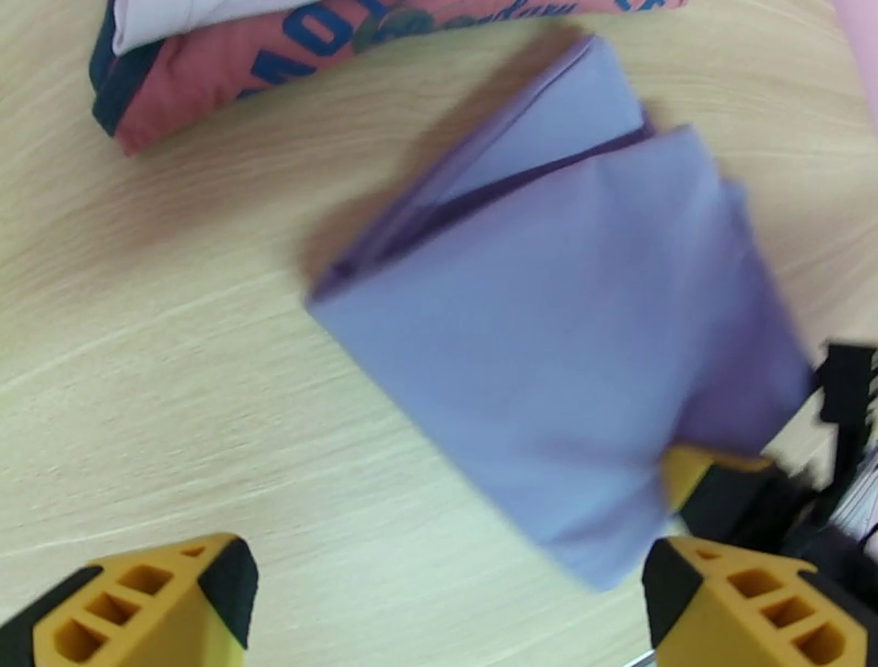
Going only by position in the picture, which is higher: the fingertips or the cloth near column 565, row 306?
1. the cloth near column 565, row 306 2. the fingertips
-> 1
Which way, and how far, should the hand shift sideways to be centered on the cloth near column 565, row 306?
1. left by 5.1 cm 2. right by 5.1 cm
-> 2
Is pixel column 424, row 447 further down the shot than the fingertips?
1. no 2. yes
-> 1
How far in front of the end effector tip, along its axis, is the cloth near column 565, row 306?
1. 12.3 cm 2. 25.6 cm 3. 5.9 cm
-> 1
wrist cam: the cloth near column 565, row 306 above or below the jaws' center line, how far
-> up by 0.8 cm
